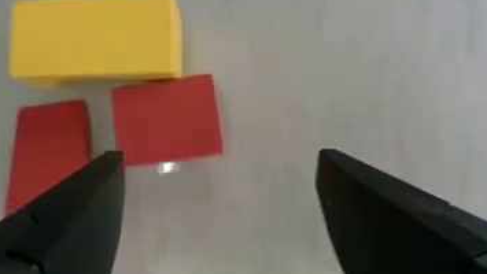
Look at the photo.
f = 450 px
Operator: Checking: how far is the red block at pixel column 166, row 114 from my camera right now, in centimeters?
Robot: Around 17.1cm.
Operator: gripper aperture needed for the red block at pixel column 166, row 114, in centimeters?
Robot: Around 4.0cm.
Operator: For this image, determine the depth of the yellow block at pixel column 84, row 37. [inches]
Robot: Around 6.5in.
